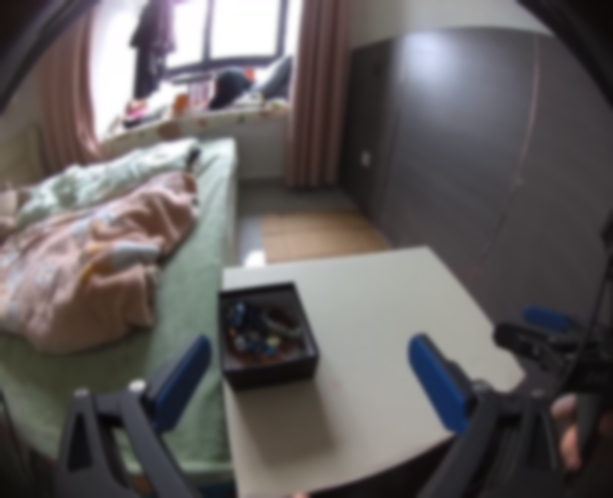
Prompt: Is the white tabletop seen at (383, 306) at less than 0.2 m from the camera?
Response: no

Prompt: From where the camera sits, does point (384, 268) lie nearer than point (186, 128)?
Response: yes

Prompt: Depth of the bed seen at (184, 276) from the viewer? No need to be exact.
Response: 0.39 m

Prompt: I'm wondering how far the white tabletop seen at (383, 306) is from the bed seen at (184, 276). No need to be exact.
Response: 0.35 m

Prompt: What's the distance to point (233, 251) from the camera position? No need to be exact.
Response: 0.79 m

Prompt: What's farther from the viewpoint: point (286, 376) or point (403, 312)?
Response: point (403, 312)

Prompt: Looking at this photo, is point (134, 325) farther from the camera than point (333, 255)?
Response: no

